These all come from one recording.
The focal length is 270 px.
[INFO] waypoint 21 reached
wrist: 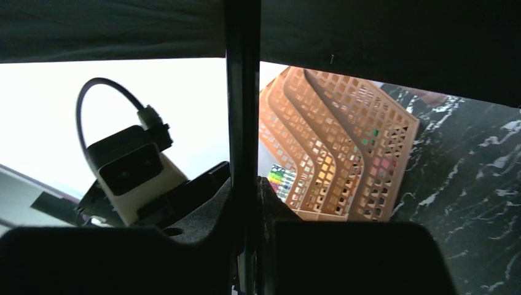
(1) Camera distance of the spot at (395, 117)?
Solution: about 52.6 cm
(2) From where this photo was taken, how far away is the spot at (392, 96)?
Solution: about 67.7 cm
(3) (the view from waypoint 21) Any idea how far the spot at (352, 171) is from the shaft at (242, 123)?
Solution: about 50.3 cm
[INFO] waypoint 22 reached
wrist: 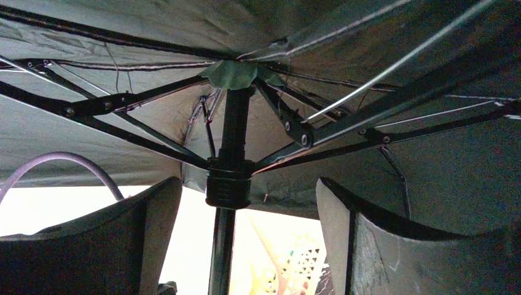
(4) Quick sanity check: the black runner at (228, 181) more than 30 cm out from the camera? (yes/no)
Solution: no
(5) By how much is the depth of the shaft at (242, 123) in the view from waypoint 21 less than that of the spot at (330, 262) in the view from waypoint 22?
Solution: 2.3 cm
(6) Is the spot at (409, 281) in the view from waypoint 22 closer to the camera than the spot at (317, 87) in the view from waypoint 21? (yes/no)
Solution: yes
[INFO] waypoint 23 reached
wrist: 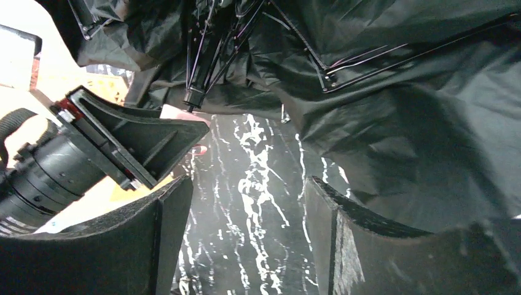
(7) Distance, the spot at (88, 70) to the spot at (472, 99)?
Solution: about 65.8 cm
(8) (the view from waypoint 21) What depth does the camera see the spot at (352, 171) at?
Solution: about 55.7 cm
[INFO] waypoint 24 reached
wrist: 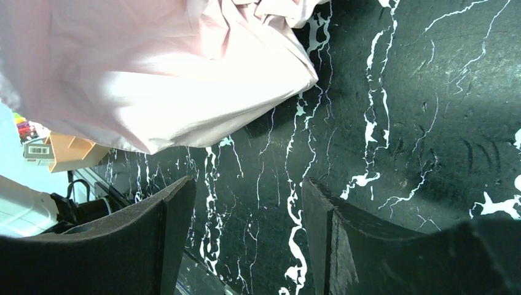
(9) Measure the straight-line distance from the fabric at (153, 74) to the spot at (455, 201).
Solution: about 22.8 cm
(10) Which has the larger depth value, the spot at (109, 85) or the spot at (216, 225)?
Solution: the spot at (216, 225)
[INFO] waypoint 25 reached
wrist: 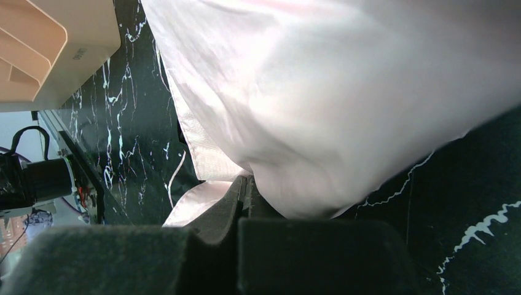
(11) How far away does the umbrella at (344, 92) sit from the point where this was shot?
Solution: about 10.2 cm
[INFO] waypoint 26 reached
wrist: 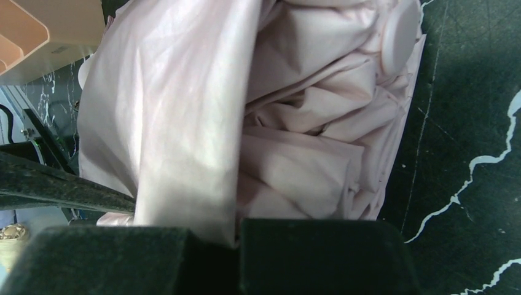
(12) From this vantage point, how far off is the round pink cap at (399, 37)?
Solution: about 8.0 cm
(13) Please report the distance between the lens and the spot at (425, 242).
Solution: about 10.7 cm
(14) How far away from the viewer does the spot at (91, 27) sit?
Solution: about 21.7 cm
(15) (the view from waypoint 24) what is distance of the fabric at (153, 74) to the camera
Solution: about 19.8 cm
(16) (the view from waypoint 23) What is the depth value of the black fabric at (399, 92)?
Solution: about 22.8 cm
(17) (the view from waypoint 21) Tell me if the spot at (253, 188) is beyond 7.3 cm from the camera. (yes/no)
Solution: yes
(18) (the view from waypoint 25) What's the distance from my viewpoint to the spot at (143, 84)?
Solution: about 23.0 cm
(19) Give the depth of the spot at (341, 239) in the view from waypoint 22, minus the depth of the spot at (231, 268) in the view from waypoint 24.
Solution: -23.4 cm
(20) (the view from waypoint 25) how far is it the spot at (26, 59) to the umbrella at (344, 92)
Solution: about 38.9 cm
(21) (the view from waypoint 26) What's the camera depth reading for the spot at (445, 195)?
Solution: about 9.9 cm
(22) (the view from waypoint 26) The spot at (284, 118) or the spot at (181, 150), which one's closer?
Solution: the spot at (181, 150)
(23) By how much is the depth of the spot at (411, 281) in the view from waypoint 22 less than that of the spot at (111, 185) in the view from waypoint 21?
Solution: 13.3 cm
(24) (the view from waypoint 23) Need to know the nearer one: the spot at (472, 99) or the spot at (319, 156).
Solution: the spot at (472, 99)
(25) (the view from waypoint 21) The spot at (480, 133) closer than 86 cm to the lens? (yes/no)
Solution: yes
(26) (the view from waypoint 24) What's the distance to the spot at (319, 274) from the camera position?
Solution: about 11.0 cm
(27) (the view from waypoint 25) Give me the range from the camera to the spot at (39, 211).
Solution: about 66.2 cm
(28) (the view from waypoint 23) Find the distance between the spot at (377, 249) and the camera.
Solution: about 6.2 cm
